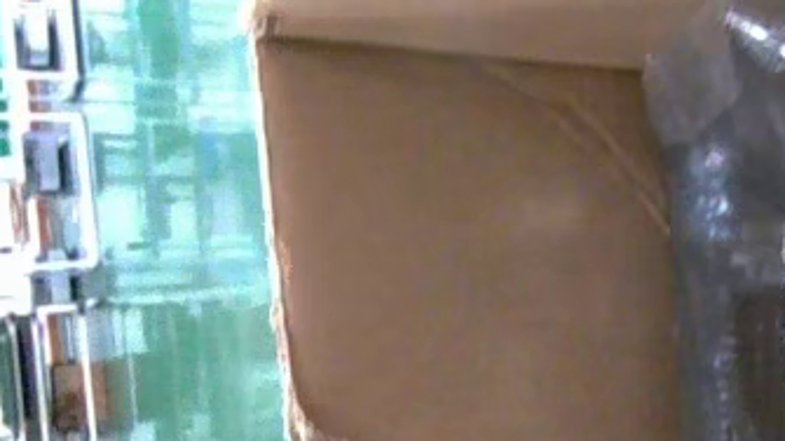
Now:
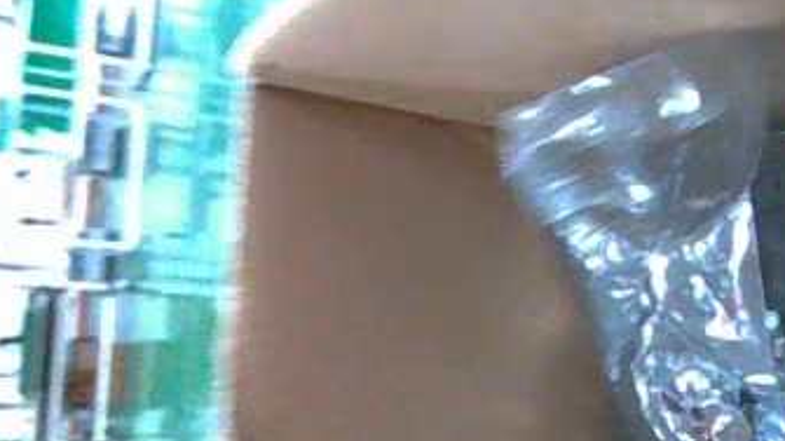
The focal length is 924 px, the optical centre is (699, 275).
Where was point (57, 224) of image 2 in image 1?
[12, 250]
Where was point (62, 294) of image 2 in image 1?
[30, 320]
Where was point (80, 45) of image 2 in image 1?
[3, 63]
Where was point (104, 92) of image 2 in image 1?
[36, 109]
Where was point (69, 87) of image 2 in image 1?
[1, 109]
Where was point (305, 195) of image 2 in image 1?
[330, 149]
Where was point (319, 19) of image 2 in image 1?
out of view
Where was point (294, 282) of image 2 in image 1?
[333, 241]
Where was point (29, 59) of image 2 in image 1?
out of view
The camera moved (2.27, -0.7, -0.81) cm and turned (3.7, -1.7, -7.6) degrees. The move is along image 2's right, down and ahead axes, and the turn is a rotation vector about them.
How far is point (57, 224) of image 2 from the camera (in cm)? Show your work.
Same point in image 1: (12, 250)
Lens distortion: too large to triangulate
Depth ≈ 506.9 cm
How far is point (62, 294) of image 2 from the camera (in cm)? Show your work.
Same point in image 1: (30, 320)
Lens distortion: too large to triangulate
Depth ≈ 498.4 cm
